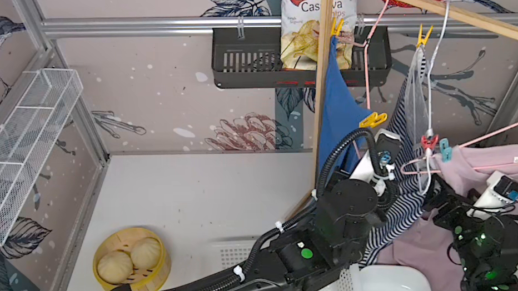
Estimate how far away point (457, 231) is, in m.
0.721
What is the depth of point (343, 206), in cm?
48.4
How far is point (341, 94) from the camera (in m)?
0.768
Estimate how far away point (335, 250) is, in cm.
51.4
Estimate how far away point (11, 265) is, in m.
0.865
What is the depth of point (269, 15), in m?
0.978
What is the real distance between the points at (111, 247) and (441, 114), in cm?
100.5
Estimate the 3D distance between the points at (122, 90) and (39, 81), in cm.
24.5
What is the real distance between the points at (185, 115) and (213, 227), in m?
0.353
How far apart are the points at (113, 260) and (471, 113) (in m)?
1.086
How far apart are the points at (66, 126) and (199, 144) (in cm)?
37.1
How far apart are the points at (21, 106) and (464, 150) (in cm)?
86.3
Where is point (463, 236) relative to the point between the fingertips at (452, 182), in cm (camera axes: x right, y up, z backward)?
-2.5, -9.4, 10.3
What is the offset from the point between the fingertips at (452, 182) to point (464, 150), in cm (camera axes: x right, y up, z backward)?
-4.3, 5.2, 14.4
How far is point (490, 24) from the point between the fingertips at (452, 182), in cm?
32.7
